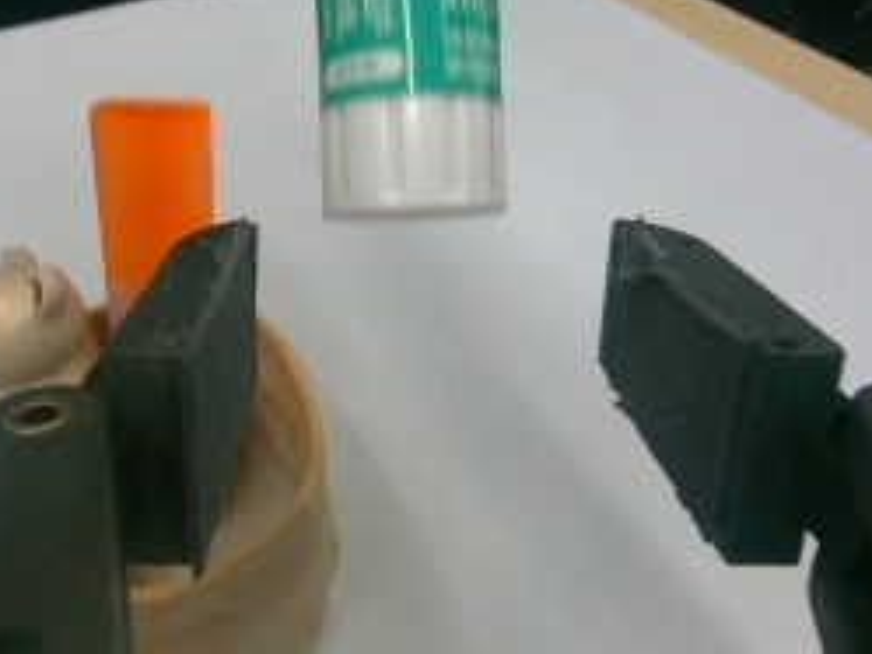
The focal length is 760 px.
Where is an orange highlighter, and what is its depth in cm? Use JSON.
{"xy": [148, 134], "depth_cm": 14.8}
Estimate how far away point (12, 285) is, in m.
0.150
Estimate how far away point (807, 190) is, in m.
0.348
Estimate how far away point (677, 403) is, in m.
0.081
